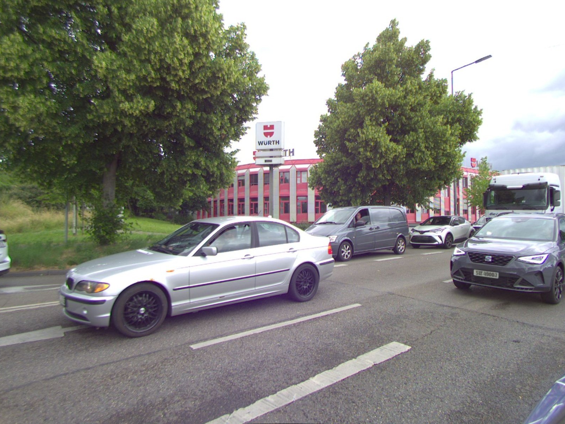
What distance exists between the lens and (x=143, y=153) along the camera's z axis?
36.4 feet

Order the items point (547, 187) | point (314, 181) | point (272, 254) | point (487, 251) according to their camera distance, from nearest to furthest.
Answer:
point (272, 254)
point (487, 251)
point (547, 187)
point (314, 181)

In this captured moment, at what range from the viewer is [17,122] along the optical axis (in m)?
9.01

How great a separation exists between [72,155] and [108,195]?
2.10 meters

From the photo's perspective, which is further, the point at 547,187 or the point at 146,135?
the point at 547,187

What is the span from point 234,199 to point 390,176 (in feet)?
98.5

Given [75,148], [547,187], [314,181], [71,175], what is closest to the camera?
[71,175]

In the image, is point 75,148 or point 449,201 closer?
point 75,148

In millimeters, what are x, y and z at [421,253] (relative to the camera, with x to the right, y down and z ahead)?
(5145, 1470, 12969)

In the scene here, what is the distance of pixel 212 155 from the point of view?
12.4 metres

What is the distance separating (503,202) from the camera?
601 inches

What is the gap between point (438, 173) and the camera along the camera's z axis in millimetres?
21305

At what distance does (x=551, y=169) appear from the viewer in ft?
51.8

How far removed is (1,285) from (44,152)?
6.24 metres

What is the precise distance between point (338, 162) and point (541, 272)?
1447 centimetres

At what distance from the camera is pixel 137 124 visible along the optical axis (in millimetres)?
9237

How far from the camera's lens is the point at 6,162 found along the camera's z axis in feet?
35.7

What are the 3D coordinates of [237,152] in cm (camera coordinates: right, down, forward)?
(-169, -216, 1320)

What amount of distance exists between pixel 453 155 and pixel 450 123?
117 inches

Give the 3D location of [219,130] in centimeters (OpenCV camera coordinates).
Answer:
(-204, -253, 1132)

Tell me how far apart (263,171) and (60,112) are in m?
32.0

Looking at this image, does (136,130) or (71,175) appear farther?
(71,175)

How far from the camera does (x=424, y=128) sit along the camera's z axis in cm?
1713
